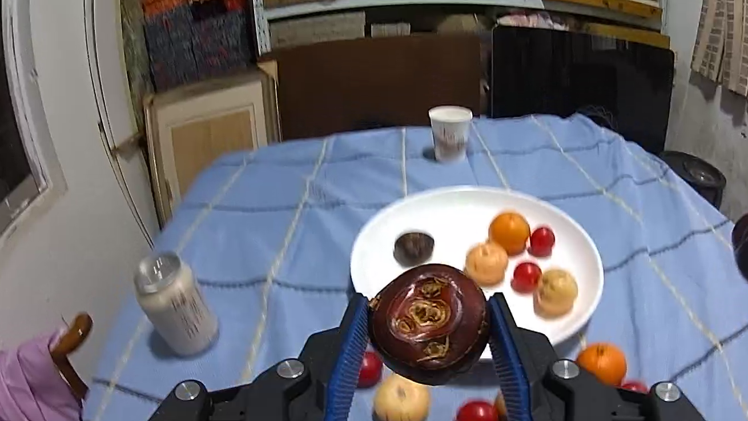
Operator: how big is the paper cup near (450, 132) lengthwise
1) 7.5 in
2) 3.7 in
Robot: 2) 3.7 in
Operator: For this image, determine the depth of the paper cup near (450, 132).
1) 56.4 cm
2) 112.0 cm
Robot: 1) 56.4 cm
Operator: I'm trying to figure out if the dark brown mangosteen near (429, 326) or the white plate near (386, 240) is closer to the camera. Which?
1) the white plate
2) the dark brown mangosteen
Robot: 2) the dark brown mangosteen
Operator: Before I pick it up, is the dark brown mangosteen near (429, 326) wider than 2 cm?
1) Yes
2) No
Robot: 1) Yes
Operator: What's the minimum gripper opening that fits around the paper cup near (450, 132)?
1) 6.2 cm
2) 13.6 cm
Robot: 1) 6.2 cm
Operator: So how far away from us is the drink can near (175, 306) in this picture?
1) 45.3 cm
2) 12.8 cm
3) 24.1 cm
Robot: 3) 24.1 cm
